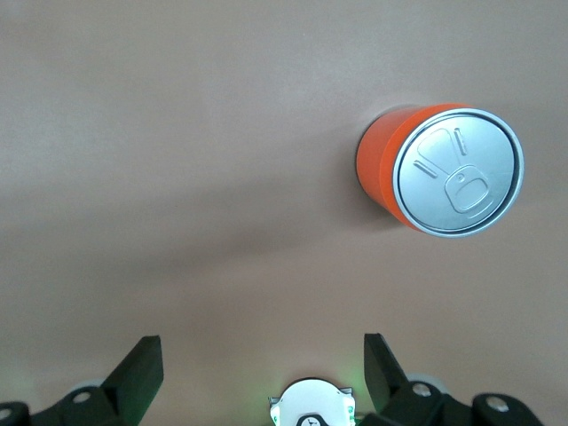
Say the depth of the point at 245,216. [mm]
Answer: about 654 mm
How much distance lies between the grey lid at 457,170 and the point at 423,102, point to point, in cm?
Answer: about 22 cm
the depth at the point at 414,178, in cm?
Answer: about 43 cm
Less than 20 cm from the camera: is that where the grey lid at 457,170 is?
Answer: no
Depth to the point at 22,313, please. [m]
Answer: about 0.72 m
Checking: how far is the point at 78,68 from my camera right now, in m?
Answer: about 0.59 m
